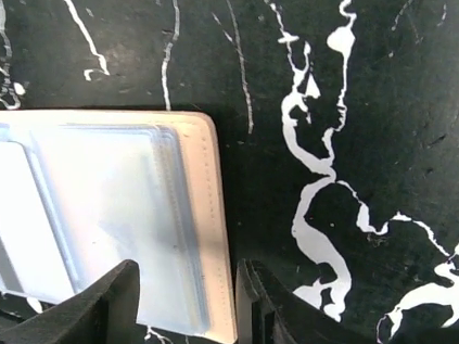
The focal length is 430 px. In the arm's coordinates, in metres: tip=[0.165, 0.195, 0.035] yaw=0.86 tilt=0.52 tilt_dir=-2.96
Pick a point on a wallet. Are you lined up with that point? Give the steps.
Wallet: pixel (15, 216)
Where the gripper would land: (205, 241)
Error right in the image: about -0.095 m
Error up in the image: about -0.012 m (as if seen from straight overhead; perspective puts the point's pixel above the landing spot)
Image right, in the arm's axes = (cos(yaw), sin(yaw)) = (cos(0.86), sin(0.86)) = (0.652, 0.758)
Image up, in the arm's axes = (-sin(yaw), cos(yaw)) = (-0.758, 0.652)
Move = error right * image right + error up * image up = -0.095 * (0.652, 0.758) + (-0.012) * (-0.758, 0.652) = (-0.053, -0.080) m
Goal = tip + move = (0.165, 0.195) + (-0.053, -0.080) = (0.112, 0.115) m
Length of the move = sqrt((-0.053)^2 + (-0.080)^2) = 0.096 m
Lined up (within 0.02 m)? 0.096 >= 0.02, so no
